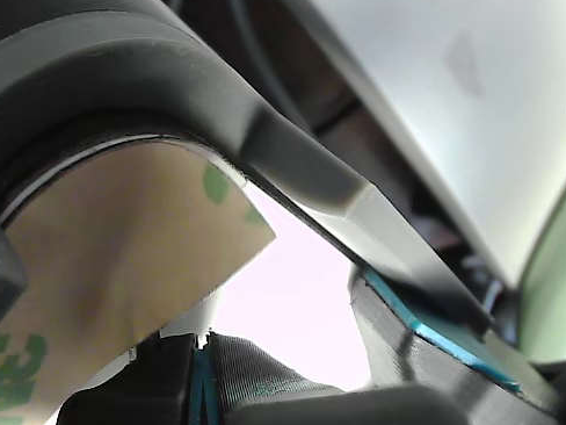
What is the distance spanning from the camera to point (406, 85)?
31.5 centimetres

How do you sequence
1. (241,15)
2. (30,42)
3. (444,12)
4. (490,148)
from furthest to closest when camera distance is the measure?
(490,148) > (444,12) > (241,15) > (30,42)

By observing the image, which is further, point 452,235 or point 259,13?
point 452,235

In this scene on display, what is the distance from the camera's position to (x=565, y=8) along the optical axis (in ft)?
1.206

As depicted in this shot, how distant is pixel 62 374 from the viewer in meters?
0.115

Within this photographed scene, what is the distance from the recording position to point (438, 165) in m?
0.370

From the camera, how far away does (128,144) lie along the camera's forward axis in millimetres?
97

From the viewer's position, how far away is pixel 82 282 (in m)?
0.107

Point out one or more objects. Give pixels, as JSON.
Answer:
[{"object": "film", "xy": [124, 258]}]

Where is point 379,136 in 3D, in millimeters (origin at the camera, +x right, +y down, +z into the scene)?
(39, -31, 324)

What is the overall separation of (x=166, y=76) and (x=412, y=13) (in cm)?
20.5

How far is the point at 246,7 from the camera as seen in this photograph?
0.237 metres

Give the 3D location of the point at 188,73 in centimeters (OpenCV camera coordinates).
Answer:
(-1.3, -1.9, 10.7)

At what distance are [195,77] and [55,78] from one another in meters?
0.022

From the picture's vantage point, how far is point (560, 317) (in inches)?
21.24

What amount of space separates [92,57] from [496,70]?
0.292 metres
